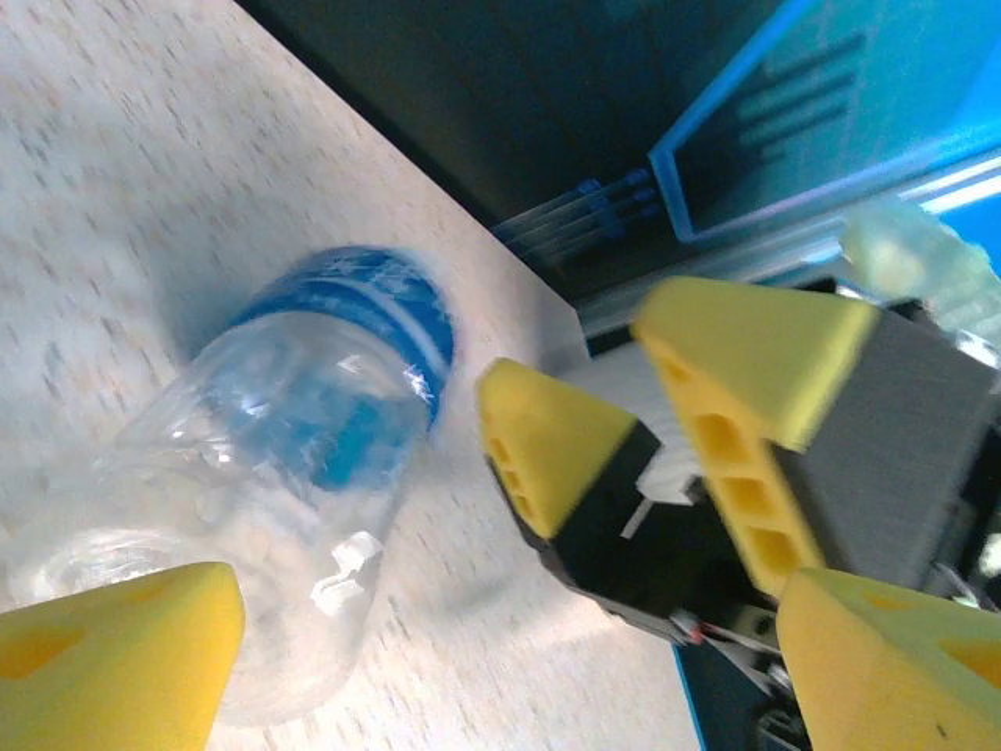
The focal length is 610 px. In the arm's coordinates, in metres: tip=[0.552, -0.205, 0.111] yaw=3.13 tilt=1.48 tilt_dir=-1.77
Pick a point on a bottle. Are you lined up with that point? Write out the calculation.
Bottle: pixel (904, 254)
Going straight down, the gripper lands at: (82, 706)
Gap right in the image ≈ 0.203 m
Gap up in the image ≈ 0.303 m
Image right, in the arm's axes = (cos(yaw), sin(yaw)) = (cos(3.13), sin(3.13)) = (-1.000, 0.012)
Image up, in the arm's axes = (-sin(yaw), cos(yaw)) = (-0.012, -1.000)
Move = gap right × image right + gap up × image up = 0.203 × (-1.000, 0.012) + 0.303 × (-0.012, -1.000) = (-0.207, -0.301) m
New position = tip + move = (0.552, -0.205) + (-0.207, -0.301) = (0.345, -0.506) m
Distance to move = √((-0.207)² + (-0.301)²) = 0.365 m
Lined up (within 0.02 m)? 0.365 ≥ 0.02, so no
